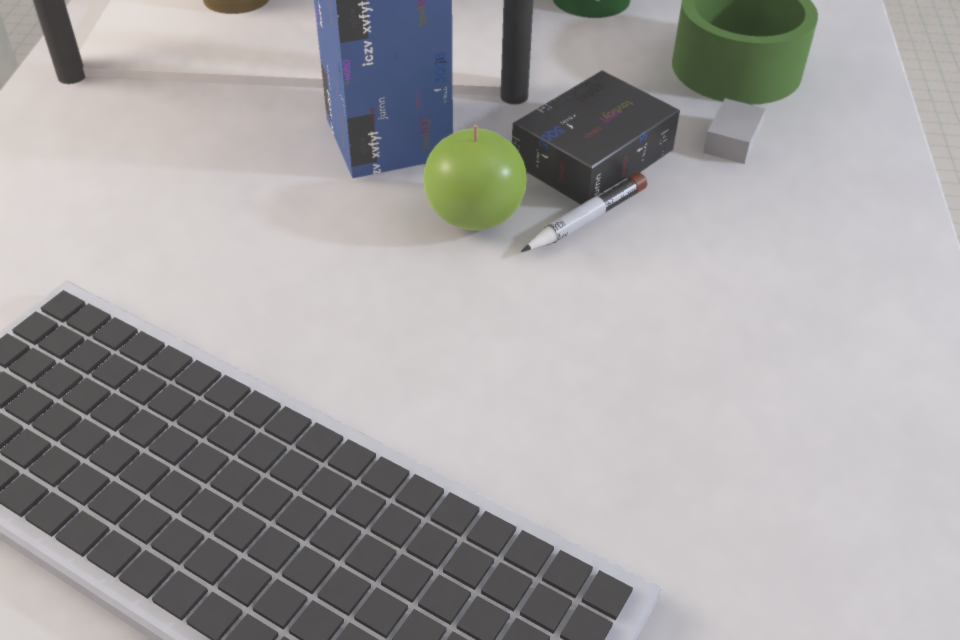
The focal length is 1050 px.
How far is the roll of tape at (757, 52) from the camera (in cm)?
70.8
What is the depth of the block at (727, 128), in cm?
67.0
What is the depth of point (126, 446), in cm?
49.0
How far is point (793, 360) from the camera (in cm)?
55.7
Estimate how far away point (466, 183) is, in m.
0.588
